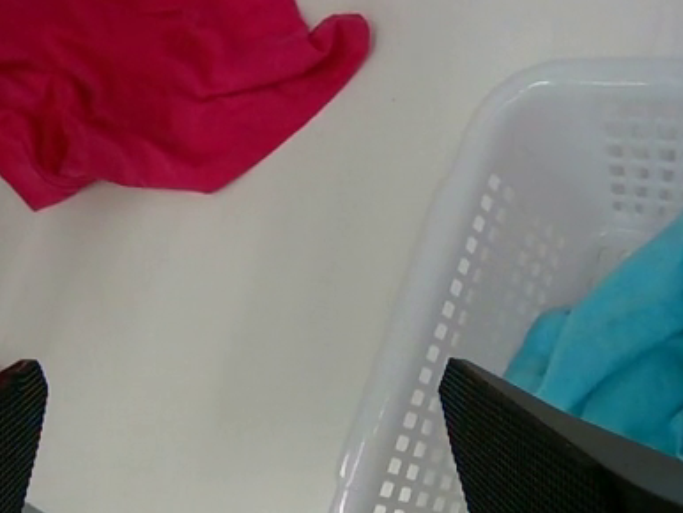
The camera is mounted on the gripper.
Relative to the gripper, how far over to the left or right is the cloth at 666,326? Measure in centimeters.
Probably 18.1 centimetres to the right.
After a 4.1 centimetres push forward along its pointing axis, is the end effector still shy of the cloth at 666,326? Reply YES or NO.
YES.
